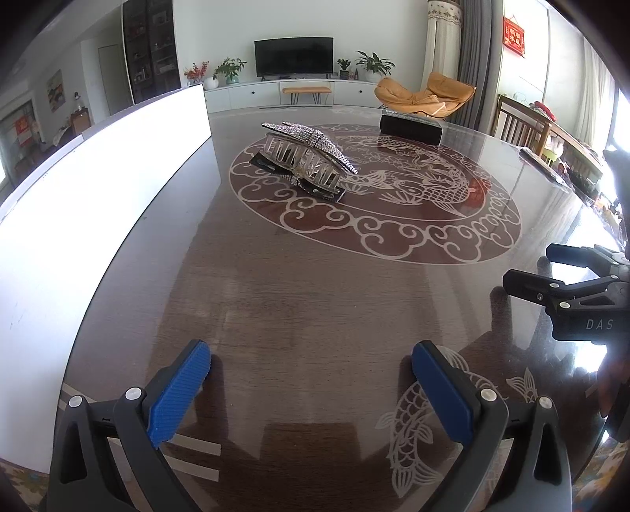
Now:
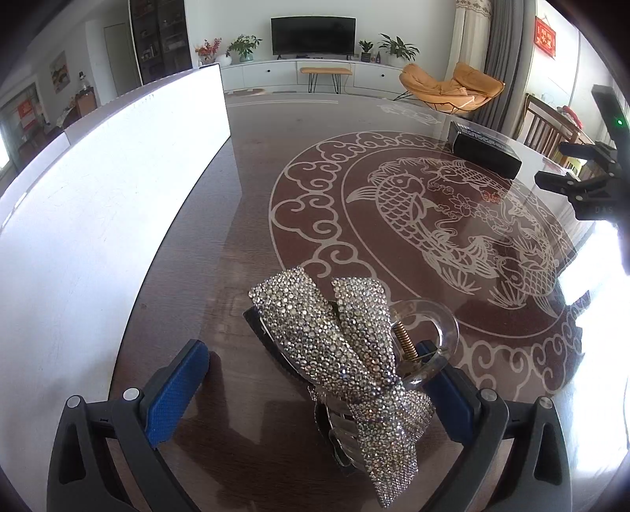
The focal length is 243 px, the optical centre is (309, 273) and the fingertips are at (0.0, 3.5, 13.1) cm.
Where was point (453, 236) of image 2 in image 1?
[355, 170]
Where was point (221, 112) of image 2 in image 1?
[202, 120]
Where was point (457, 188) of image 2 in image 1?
[373, 149]
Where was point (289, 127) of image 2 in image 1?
[256, 128]
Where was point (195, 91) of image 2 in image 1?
[181, 107]
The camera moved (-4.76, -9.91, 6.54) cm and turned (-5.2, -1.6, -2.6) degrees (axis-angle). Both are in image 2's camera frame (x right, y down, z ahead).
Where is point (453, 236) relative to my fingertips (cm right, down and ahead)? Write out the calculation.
Match in image 1: (355, 170)
Lens distortion: too large to triangulate
Estimated depth ≈ 15.9 cm
Right of the camera ≈ 10.9 cm
Down from the camera ≈ -2.8 cm
From the fingertips = (right, down, depth) - fingertips = (10.9, -2.8, 15.9) - (0.0, 3.5, 13.1) = (10.9, -6.3, 2.8) cm
Between the fingers? no
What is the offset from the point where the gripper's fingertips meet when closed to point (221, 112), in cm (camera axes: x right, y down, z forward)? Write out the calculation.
Match in image 1: (202, 120)
Lens distortion: too large to triangulate
Estimated depth ≈ 21.9 cm
Right of the camera ≈ -10.0 cm
Down from the camera ≈ -18.4 cm
From the fingertips = (right, down, depth) - fingertips = (-10.0, -18.4, 21.9) - (0.0, 3.5, 13.1) = (-10.0, -21.9, 8.8) cm
Between the fingers? no
